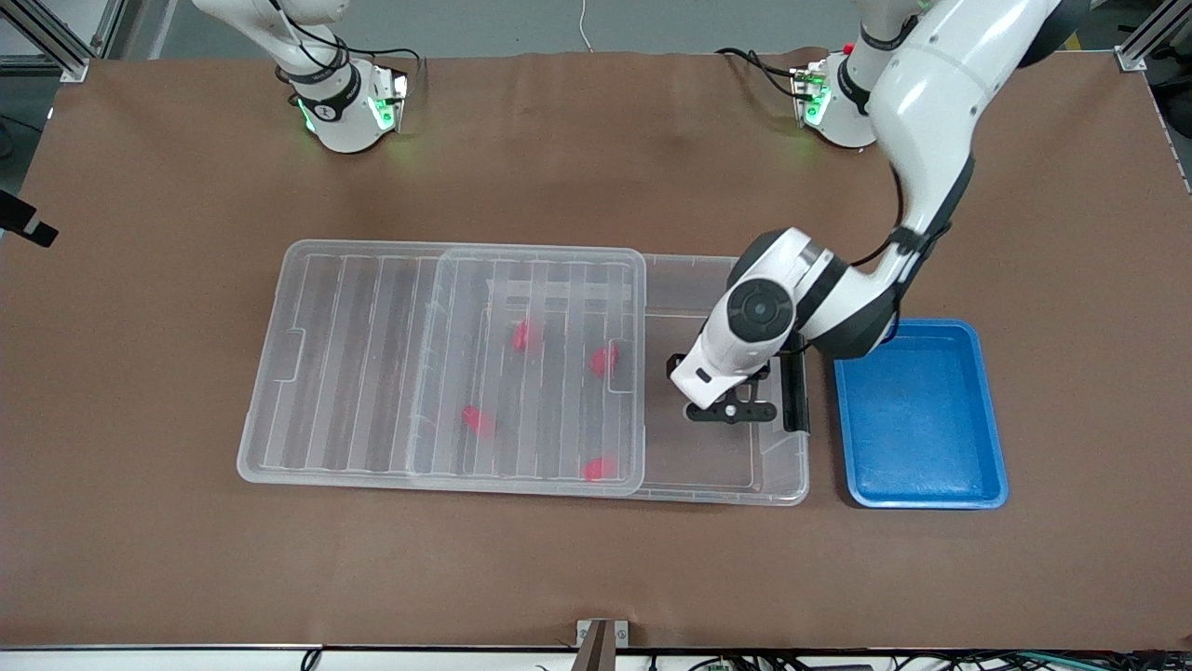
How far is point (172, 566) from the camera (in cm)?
101.4
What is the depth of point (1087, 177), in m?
1.248
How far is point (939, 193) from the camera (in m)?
0.635
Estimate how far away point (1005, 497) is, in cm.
100.5
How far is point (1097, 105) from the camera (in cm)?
131.8
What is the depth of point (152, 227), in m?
1.248
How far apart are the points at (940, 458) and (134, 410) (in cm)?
142.8
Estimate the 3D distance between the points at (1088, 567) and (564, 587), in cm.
84.0
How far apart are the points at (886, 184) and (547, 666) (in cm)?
110.2
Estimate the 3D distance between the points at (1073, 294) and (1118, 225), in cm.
20.0
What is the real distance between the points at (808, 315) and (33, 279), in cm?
144.4
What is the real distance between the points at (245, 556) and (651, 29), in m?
2.345
